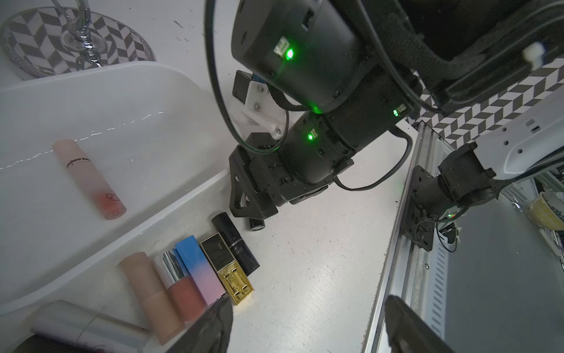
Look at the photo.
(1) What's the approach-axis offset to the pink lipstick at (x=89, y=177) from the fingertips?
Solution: Around 133 millimetres
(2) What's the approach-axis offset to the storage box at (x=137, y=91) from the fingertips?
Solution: Around 215 millimetres
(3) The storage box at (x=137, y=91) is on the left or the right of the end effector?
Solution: Left
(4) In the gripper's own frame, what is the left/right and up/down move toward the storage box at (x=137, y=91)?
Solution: Left 207 millimetres, up 79 millimetres
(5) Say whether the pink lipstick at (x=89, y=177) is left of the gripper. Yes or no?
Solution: Yes
